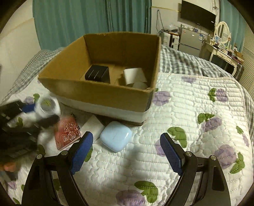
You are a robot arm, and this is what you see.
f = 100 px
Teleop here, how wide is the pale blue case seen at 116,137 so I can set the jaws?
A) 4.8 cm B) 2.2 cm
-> A)
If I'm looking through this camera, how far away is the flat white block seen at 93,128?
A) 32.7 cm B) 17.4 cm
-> B)
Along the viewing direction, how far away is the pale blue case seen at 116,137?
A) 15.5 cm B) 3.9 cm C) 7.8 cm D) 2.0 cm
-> A)
